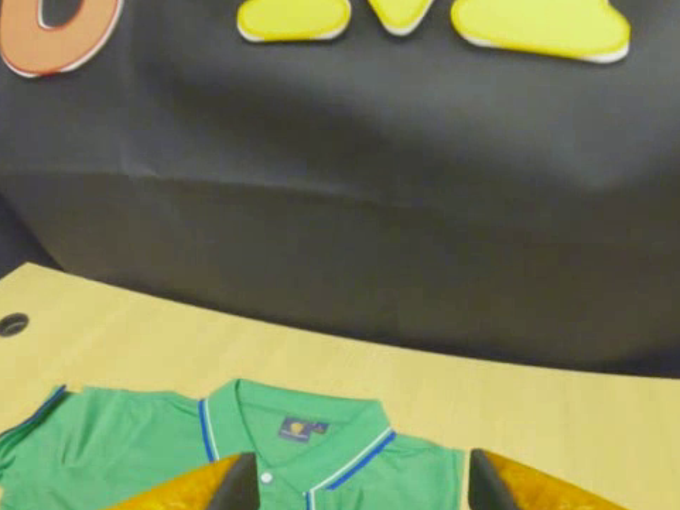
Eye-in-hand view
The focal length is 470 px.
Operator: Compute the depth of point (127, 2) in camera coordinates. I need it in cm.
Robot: Somewhere near 39.7 cm.
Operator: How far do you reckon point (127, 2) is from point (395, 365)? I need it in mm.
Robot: ~560 mm
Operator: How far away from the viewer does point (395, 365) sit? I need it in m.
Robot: About 0.478 m.
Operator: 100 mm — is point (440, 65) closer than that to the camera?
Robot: no
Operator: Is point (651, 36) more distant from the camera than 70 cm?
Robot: no
